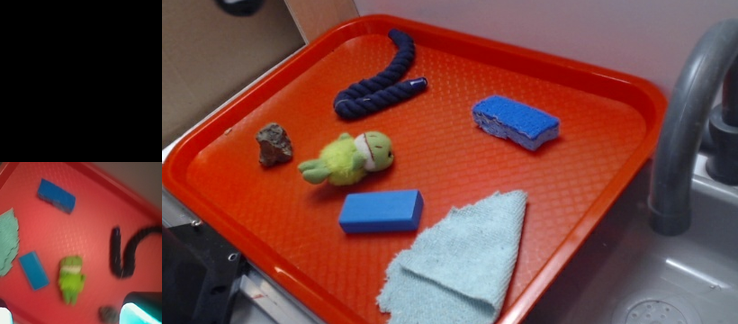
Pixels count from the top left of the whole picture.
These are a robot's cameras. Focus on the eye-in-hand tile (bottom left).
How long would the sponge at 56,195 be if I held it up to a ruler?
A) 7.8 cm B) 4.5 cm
A
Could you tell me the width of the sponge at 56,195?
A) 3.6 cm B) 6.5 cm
A
